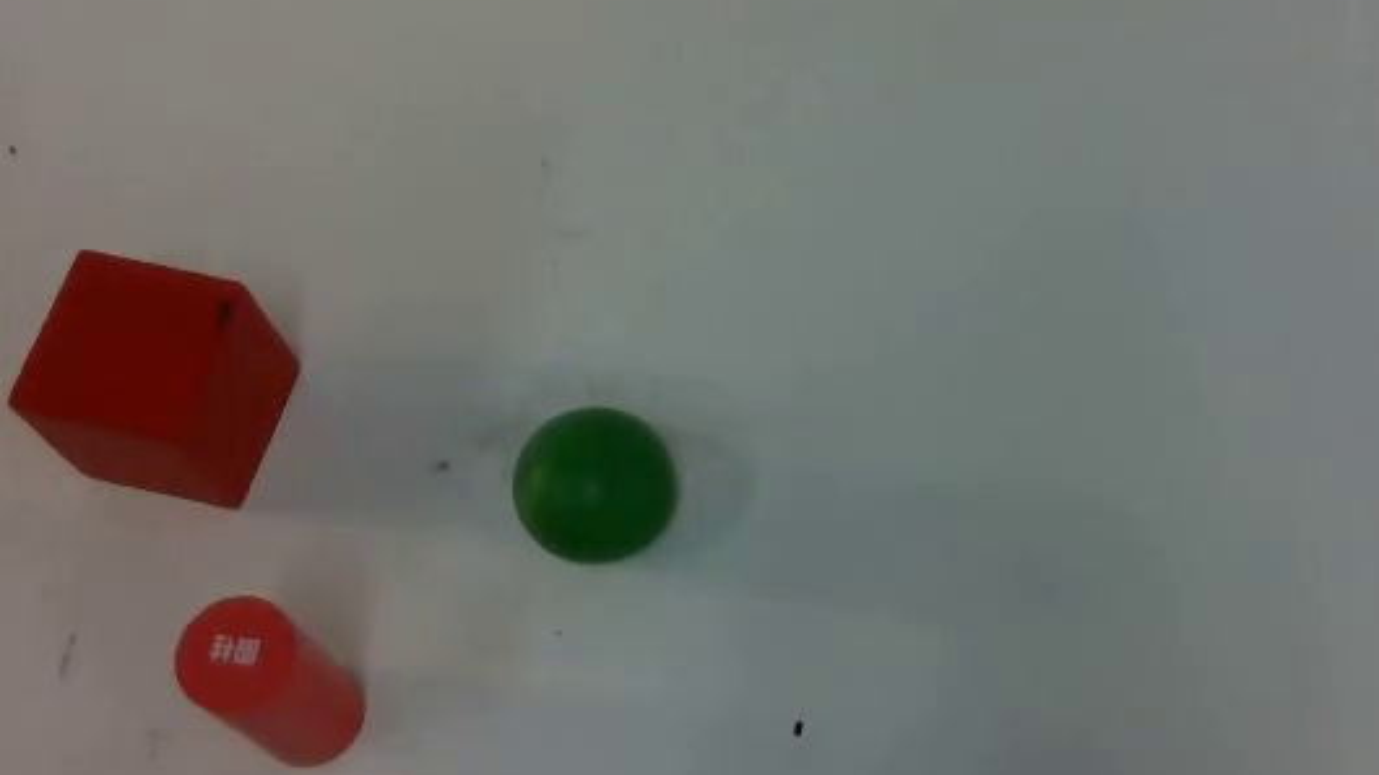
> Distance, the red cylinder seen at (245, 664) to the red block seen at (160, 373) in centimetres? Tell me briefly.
The red cylinder seen at (245, 664) and the red block seen at (160, 373) are 9.3cm apart.
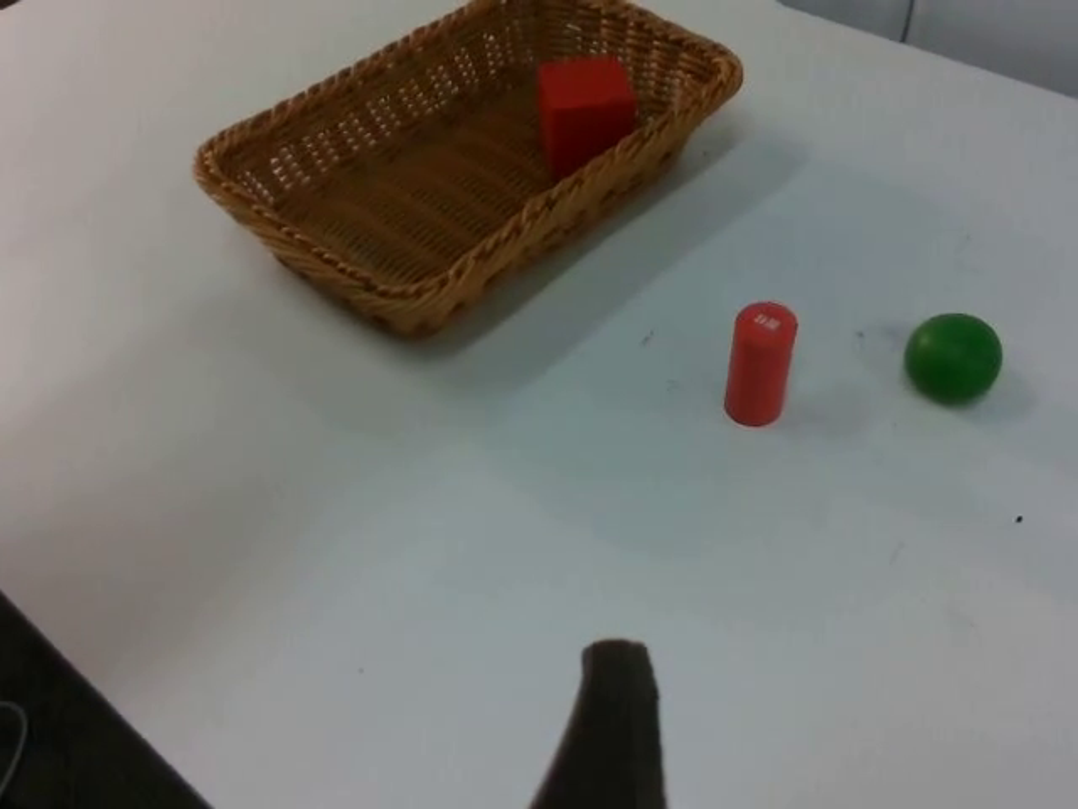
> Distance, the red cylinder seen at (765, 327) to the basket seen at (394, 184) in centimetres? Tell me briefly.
The red cylinder seen at (765, 327) and the basket seen at (394, 184) are 27.6cm apart.
